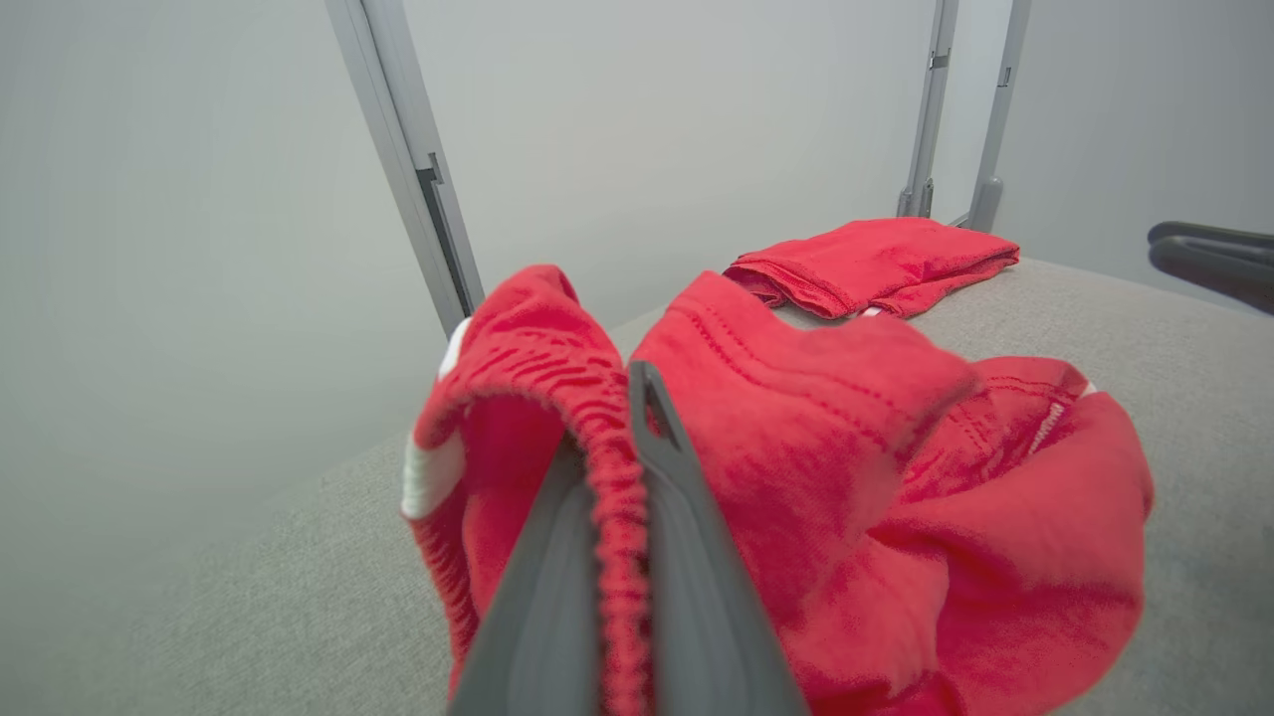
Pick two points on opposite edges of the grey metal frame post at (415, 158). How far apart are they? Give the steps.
Real size ~ 6.4 cm
Edges: (384, 168), (441, 150)
Size in pixels = sqrt((441 - 384)**2 + (168 - 150)**2) = 60 px
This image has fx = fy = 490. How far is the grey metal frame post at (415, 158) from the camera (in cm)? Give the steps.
Depth = focal length * real size / size in pixels = 490 * 6.4 / 60 = 52.3 cm
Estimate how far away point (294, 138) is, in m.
0.462
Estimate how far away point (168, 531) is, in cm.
52.4
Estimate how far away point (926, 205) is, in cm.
114.7
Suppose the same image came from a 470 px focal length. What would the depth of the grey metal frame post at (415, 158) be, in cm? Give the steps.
Depth = focal length * real size / size in pixels = 470 * 6.4 / 60 = 50.1 cm
